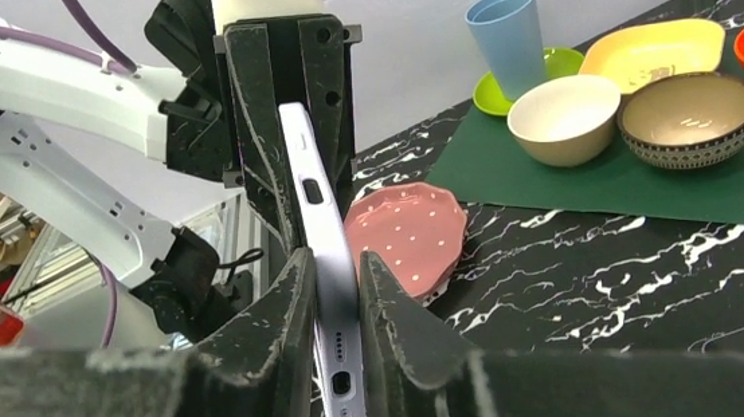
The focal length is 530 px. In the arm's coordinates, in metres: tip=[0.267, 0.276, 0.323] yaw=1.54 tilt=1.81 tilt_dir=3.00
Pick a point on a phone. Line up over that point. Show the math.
Phone: at (336, 318)
Where the gripper would land: (337, 259)
Offset right in the image: about -0.004 m
Offset up in the image: about -0.013 m
Image right, in the arm's axes = (cos(yaw), sin(yaw)) = (cos(1.54), sin(1.54)) = (0.031, 1.000)
Image up, in the arm's axes = (-sin(yaw), cos(yaw)) = (-1.000, 0.031)
Move = offset right * image right + offset up * image up = -0.004 * (0.031, 1.000) + (-0.013) * (-1.000, 0.031) = (0.013, -0.004) m
Goal = tip + move = (0.267, 0.276) + (0.013, -0.004) = (0.280, 0.272) m
Distance to move = sqrt(0.013^2 + (-0.004)^2) = 0.014 m
Lined up to begin with (within 0.02 m)? 0.014 < 0.02, so yes
